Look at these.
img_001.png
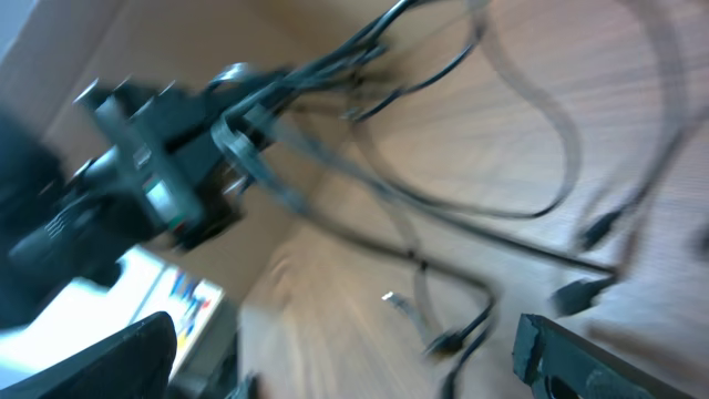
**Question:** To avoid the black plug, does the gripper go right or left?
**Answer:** left

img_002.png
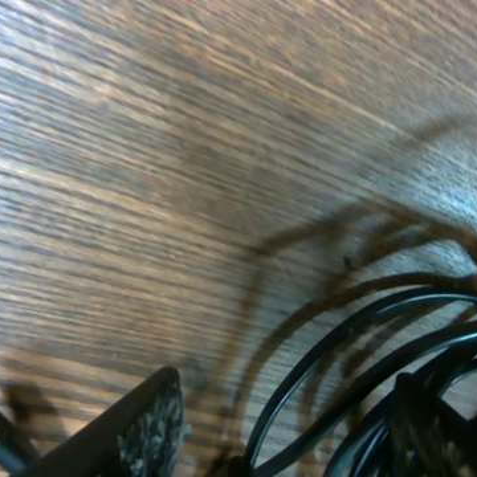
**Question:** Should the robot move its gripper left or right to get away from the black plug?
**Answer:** right

